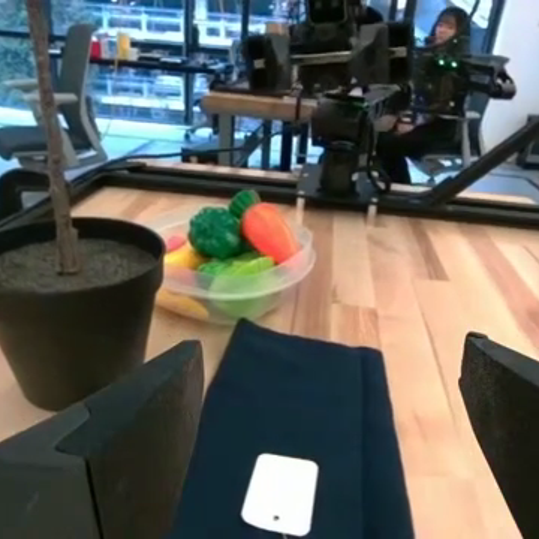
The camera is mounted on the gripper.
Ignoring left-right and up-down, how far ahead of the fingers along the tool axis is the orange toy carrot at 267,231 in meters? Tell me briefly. Roughly 0.338 m ahead of the tips.
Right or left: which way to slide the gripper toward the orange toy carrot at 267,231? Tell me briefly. Looks like left.
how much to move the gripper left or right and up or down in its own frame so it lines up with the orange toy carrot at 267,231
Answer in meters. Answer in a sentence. Go 0.026 m left and 0.060 m down.
